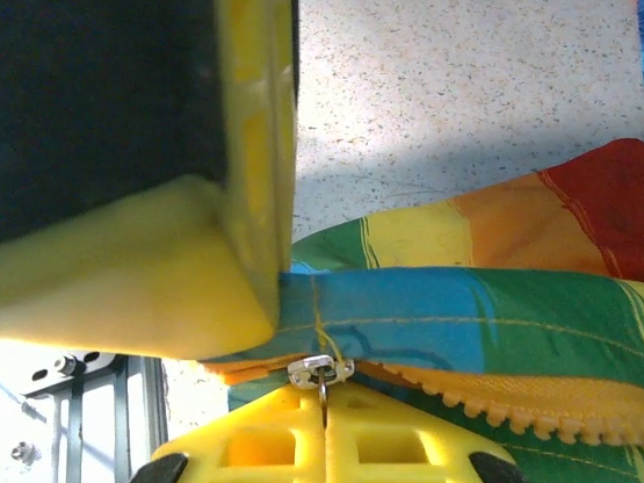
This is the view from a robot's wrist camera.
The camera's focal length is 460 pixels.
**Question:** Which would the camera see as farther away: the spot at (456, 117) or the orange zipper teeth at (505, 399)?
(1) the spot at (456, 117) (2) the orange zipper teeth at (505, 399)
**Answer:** 1

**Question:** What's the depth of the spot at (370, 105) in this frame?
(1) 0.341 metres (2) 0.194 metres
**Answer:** 1

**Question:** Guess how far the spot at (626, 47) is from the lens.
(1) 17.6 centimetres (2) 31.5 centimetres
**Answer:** 2

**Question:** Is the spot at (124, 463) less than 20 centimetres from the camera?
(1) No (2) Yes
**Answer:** 1

